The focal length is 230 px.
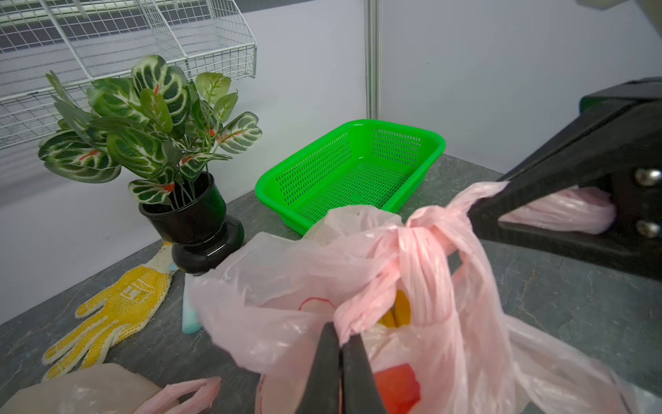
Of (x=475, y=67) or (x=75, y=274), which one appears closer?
(x=75, y=274)

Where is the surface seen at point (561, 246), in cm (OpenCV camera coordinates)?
(9.2, 1.6, 9.4)

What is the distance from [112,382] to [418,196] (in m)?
0.538

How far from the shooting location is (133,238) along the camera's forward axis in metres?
0.501

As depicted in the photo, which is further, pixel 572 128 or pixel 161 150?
pixel 161 150

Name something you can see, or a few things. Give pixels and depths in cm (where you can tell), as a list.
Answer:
- knot (426, 228): 9.9 cm
- banana (398, 312)

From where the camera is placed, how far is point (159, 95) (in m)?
0.226

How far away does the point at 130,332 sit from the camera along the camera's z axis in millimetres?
354

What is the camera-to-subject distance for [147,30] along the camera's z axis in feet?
1.291

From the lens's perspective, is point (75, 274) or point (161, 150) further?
point (75, 274)

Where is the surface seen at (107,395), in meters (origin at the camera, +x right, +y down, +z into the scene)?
(-0.216, 0.171, 0.222)

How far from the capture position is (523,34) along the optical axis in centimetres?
47.2

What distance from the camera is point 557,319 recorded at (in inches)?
12.21

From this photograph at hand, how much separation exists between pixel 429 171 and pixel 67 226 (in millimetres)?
764

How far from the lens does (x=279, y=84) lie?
58.9 cm

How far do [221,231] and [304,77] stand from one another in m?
0.466

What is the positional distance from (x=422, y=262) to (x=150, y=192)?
0.268 m

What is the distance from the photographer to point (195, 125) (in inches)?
10.46
